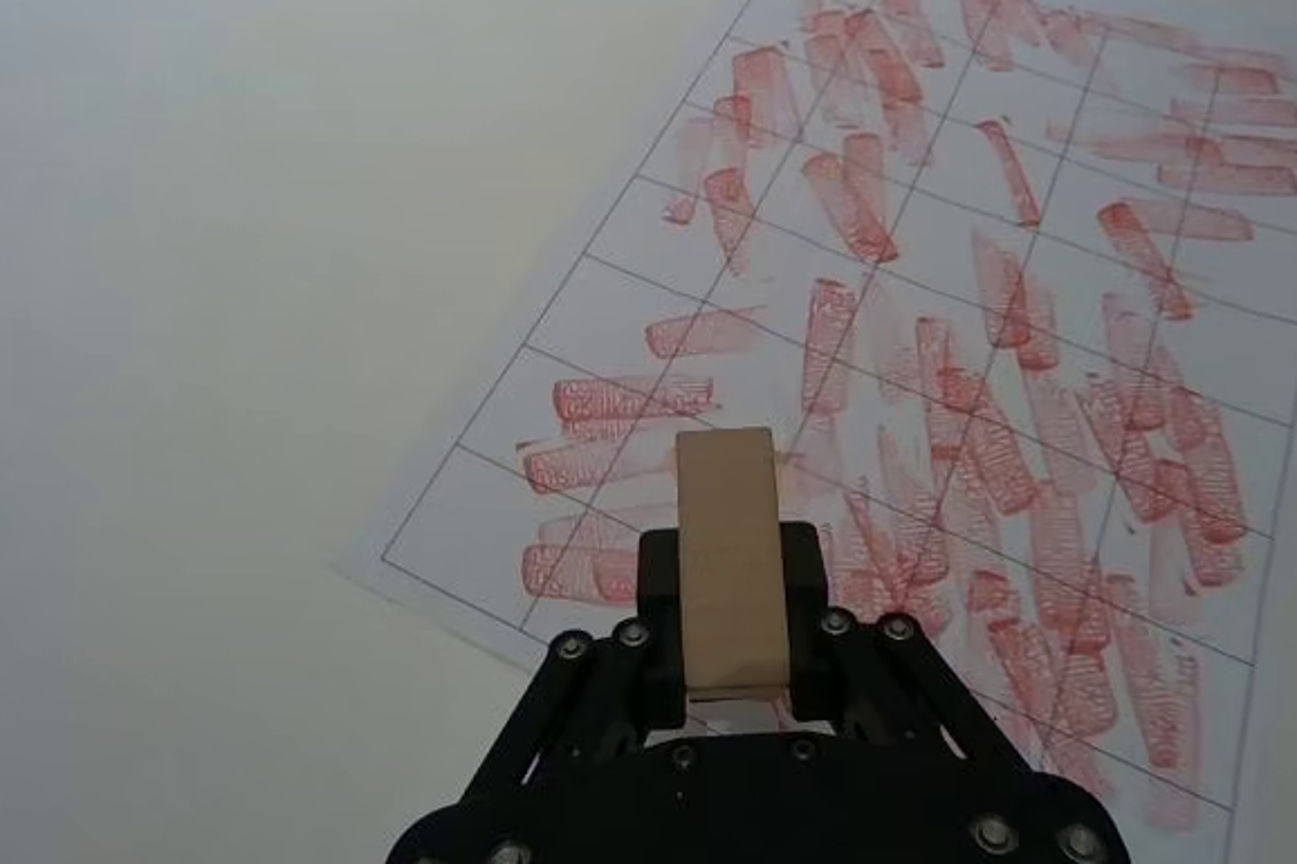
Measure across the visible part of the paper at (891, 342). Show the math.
Real span ≈ 19.2 cm
Edge pixels: (584, 243), (1286, 471)
Span in the image = √((1286 − 584)² + (471 − 243)²) = 738 px
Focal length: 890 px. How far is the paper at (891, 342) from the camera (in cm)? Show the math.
Depth = focal length × real span ÷ span in the image = 890 × 19.2 ÷ 738 = 23.2 cm
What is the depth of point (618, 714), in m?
0.131
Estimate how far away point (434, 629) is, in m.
0.198
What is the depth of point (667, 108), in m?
0.275
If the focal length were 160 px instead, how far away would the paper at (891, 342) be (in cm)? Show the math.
Depth = focal length × real span ÷ span in the image = 160 × 19.2 ÷ 738 = 4.2 cm
